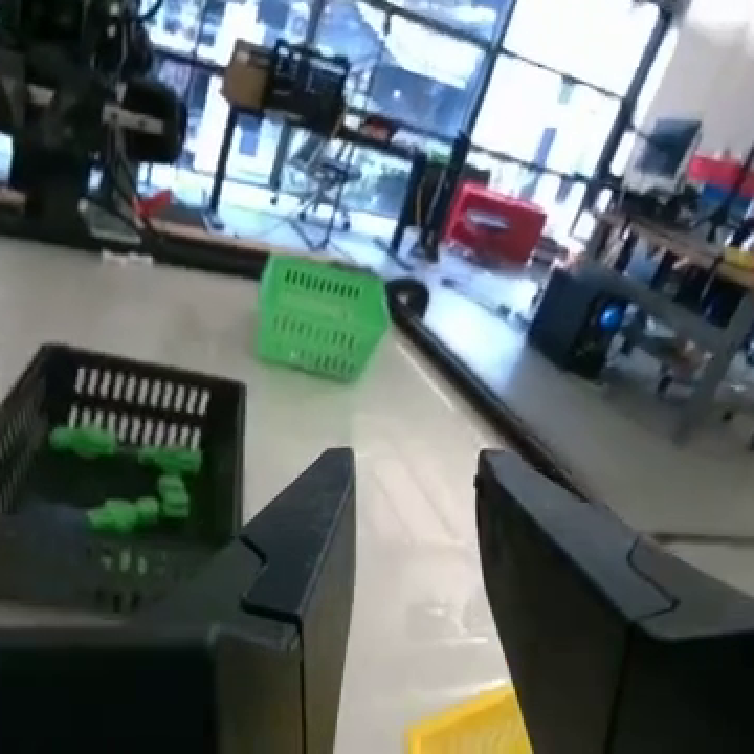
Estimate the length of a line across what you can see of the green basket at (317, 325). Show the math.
Physical size ~ 10.2 cm
Edge pixels: (260, 305), (385, 332)
Size in pixels = sqrt((385 - 260)**2 + (332 - 305)**2) = 128 px
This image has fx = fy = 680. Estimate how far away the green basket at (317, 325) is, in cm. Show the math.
Distance from the camera = focal length * physical size / size in pixels = 680 * 10.2 / 128 = 54.2 cm
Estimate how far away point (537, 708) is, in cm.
8.3
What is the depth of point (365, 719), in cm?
27.9
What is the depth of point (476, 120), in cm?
439.7
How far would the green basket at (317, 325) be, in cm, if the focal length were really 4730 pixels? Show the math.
Distance from the camera = focal length * physical size / size in pixels = 4730 * 10.2 / 128 = 376.9 cm
